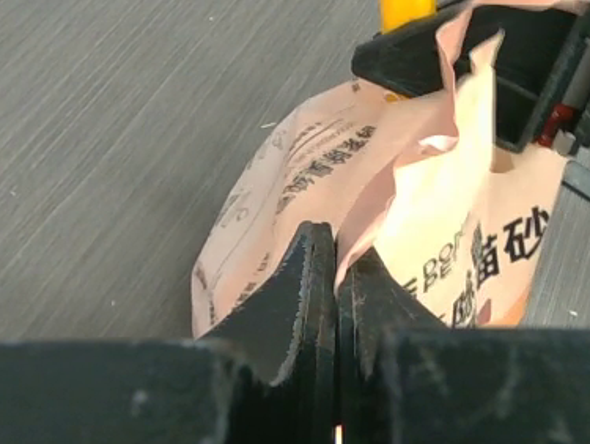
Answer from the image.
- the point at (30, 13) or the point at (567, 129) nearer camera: the point at (567, 129)
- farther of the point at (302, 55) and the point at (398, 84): the point at (302, 55)
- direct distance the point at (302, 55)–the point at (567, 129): 0.301 meters
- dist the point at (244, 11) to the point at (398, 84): 0.284 meters
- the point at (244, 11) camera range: 0.500 meters
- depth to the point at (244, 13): 0.499 meters
